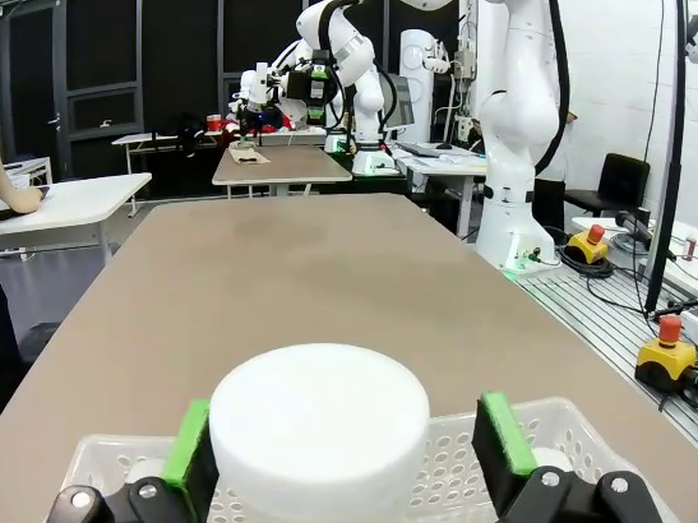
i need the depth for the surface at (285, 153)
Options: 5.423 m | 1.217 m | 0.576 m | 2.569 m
2.569 m
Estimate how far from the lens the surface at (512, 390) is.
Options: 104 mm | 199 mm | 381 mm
381 mm
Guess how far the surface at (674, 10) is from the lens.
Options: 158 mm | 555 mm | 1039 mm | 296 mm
555 mm
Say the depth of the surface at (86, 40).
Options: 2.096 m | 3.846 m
3.846 m
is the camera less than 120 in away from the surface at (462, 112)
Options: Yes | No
No
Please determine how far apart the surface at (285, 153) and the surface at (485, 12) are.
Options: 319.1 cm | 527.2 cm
319.1 cm
